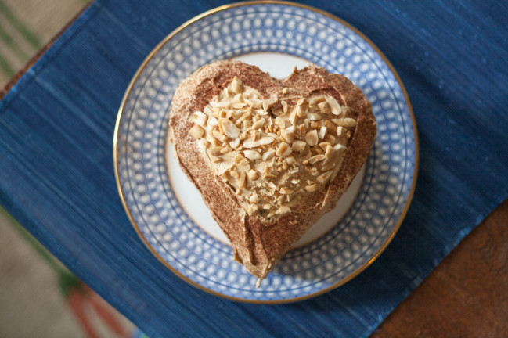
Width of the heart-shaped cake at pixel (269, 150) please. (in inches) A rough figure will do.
approx. 5 inches

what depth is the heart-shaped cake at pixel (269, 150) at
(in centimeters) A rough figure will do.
approx. 36 centimeters

